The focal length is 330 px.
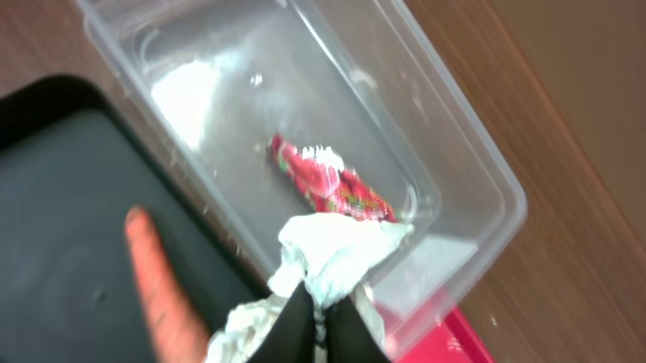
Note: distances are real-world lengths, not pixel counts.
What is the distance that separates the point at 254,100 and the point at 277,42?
0.063 meters

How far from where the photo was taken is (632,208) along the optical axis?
42.6cm

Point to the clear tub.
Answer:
(474, 172)

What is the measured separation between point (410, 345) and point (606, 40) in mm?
467

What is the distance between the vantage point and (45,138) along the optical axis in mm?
243

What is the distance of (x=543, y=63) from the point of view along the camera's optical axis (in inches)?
16.29

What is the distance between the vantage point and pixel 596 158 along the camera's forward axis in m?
0.425

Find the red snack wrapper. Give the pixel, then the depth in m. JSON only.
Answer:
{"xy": [333, 187], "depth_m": 0.271}

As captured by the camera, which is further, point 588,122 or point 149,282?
point 588,122

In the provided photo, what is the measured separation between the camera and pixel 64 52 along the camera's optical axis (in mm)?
255

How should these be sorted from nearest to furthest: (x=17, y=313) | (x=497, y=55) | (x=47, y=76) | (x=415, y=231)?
(x=17, y=313), (x=47, y=76), (x=415, y=231), (x=497, y=55)

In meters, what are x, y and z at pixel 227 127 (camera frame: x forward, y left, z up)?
(0.288, 0.084, 0.048)

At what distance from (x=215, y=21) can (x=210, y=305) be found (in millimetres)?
248

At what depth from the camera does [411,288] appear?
241 millimetres

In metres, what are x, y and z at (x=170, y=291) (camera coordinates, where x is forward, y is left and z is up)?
(0.243, 0.115, -0.081)

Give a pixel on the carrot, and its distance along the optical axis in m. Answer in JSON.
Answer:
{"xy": [156, 277], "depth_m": 0.243}

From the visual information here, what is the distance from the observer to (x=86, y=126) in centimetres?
25.3

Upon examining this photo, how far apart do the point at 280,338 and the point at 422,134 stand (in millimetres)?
259

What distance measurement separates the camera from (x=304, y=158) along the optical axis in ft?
0.885

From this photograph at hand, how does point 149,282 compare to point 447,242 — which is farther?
point 447,242

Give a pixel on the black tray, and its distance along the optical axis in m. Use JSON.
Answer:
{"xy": [61, 182], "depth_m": 0.242}

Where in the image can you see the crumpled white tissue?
[338, 247]
